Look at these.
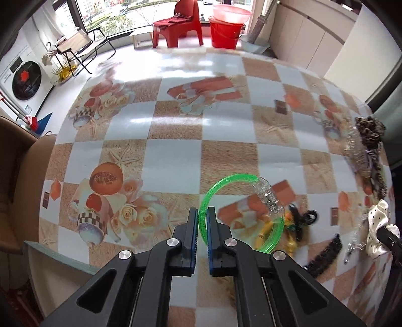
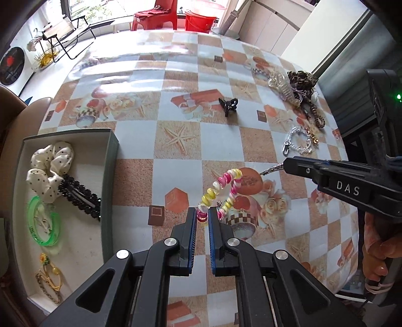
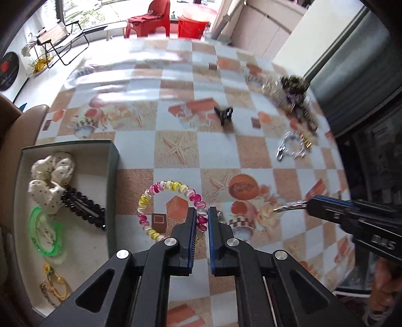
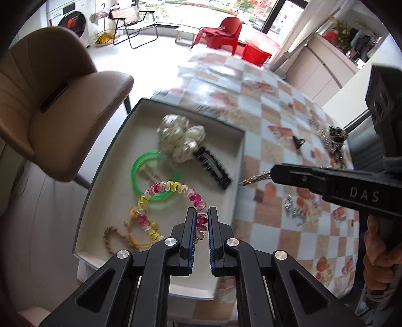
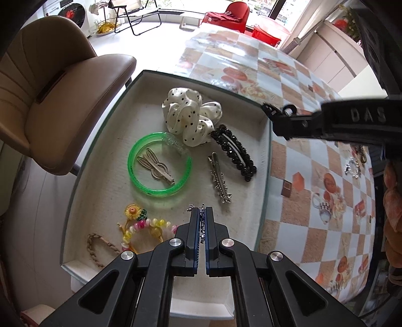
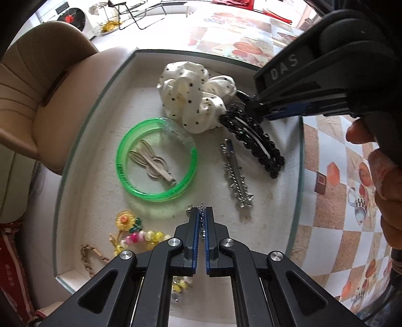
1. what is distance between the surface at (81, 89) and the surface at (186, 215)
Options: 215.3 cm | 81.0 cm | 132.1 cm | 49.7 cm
49.7 cm
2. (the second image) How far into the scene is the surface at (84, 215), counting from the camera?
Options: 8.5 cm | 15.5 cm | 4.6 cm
15.5 cm
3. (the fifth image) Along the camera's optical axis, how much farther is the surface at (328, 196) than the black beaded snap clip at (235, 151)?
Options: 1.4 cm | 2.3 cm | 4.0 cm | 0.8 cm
4.0 cm
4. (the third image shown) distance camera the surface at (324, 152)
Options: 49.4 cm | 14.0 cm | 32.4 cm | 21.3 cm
32.4 cm
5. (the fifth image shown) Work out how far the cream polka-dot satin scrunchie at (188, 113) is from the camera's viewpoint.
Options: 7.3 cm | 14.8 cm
14.8 cm
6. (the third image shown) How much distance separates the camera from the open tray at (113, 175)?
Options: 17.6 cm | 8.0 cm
17.6 cm
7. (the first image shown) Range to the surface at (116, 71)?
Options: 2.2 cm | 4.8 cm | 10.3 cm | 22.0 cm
22.0 cm
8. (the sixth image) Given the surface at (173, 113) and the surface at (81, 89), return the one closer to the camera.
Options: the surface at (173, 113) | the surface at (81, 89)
the surface at (173, 113)
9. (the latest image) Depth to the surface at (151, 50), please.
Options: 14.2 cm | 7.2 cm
14.2 cm
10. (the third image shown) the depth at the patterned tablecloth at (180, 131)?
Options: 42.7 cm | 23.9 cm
23.9 cm
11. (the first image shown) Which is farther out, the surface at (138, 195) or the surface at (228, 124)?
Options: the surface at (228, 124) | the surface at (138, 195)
the surface at (228, 124)
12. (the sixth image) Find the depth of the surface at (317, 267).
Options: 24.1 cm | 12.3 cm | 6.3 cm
12.3 cm
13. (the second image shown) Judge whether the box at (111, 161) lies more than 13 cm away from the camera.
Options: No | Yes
Yes
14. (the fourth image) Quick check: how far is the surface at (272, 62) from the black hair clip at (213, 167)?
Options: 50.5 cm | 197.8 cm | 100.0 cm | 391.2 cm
197.8 cm
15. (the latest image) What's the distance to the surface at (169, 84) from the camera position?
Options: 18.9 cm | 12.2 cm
12.2 cm
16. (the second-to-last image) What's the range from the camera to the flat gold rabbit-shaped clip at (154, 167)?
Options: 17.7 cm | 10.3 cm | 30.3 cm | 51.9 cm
17.7 cm
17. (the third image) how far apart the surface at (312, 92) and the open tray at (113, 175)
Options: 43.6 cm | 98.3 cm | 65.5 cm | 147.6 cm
65.5 cm
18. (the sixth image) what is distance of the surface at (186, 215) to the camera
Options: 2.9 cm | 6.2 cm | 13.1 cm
13.1 cm
